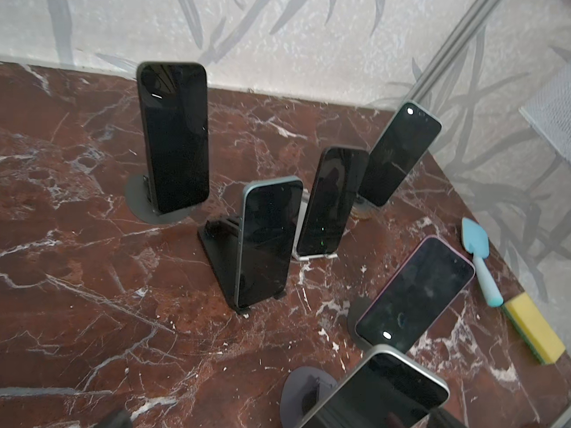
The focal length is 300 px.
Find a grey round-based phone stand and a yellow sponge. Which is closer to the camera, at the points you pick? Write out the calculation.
Grey round-based phone stand: pixel (304, 392), depth ~ 35.3 cm
Yellow sponge: pixel (534, 328), depth ~ 55.1 cm
Comparison: 35.3 < 55.1
Answer: grey round-based phone stand
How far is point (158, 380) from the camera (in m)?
0.302
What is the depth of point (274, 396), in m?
0.338
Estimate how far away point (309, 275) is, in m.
0.439
